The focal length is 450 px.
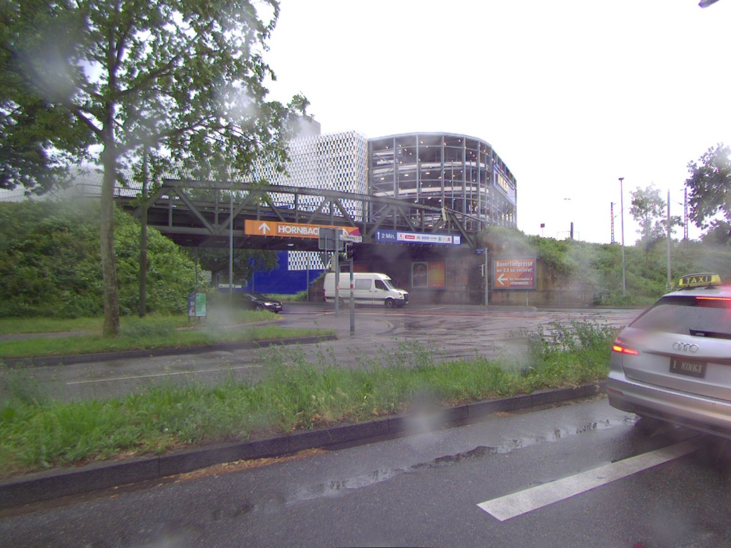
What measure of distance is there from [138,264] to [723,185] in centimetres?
6383

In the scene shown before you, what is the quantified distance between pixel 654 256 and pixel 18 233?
55588 mm

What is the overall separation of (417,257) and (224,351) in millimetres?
33354

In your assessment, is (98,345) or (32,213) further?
(32,213)

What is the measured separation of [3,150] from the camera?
17361mm

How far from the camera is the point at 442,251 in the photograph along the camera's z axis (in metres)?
44.7

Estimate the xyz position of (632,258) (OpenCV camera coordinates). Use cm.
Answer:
(2887, -164, 4728)

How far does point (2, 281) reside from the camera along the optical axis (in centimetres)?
2096

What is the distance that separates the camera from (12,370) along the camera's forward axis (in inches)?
365

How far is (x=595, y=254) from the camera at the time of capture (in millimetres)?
44196

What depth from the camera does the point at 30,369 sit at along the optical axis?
31.7 ft

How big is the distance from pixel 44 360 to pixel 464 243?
36530 millimetres

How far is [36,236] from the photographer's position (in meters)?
24.2

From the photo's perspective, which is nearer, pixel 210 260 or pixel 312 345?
pixel 312 345

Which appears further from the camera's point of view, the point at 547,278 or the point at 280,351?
the point at 547,278

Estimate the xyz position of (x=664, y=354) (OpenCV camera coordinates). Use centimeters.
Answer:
(264, 69, 384)

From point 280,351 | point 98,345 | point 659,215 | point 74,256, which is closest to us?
point 98,345

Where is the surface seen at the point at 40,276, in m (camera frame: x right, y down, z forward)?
(-14.67, 0.10, 21.16)

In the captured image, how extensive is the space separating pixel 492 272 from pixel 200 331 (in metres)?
32.4

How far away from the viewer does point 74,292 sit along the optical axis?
21.4 m

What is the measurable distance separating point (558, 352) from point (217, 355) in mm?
8488

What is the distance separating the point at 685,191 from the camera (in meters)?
58.8

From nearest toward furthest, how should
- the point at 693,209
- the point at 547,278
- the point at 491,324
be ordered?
1. the point at 491,324
2. the point at 547,278
3. the point at 693,209
